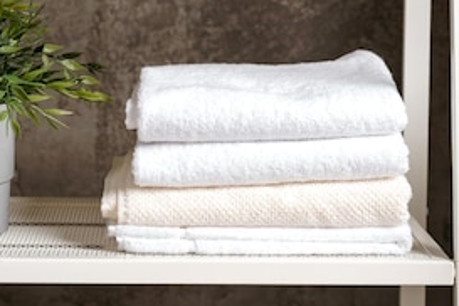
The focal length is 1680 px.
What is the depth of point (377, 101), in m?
1.460
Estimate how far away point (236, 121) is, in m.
1.456
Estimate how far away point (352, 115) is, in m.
1.456
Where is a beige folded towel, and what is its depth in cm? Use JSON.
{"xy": [256, 204], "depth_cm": 145.6}
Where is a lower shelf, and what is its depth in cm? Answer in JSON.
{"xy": [94, 258], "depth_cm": 144.7}
